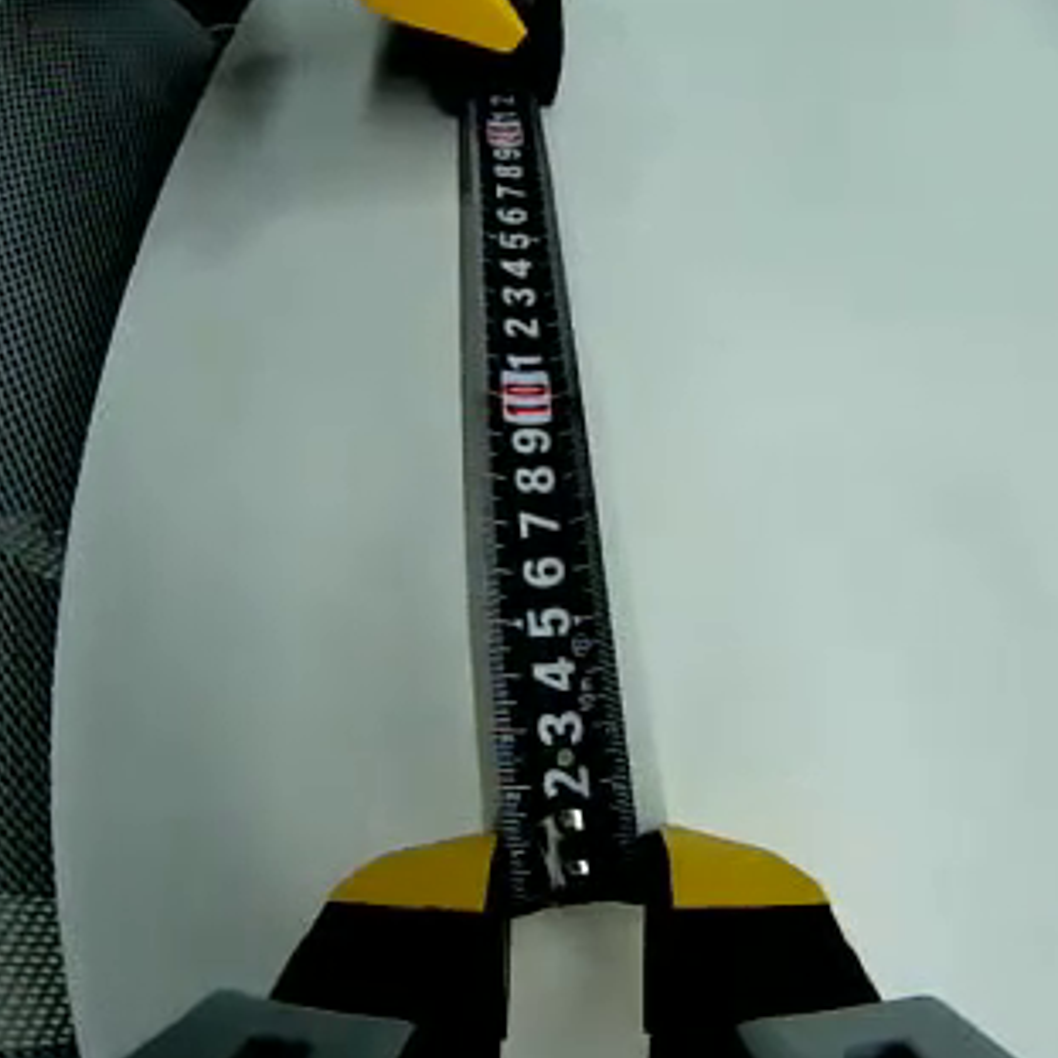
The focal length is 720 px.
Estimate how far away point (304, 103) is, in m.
0.229
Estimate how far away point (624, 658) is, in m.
0.143
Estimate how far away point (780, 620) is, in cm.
14.6
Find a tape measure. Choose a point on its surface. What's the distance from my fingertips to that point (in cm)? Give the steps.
Where the fingertips would meet: at (600, 802), depth ≈ 12.5 cm
Tape measure: at (566, 821), depth ≈ 10.7 cm
Ahead = object depth − fingertip depth = 10.7 − 12.5 = -1.8 cm
Right of the fingertips ≈ -0.6 cm
Down from the fingertips ≈ -0.6 cm
Straight-line distance = √(ahead² + right² + down²) = √((-1.8)² + (-0.6)² + (-0.6)²) = 2.0 cm
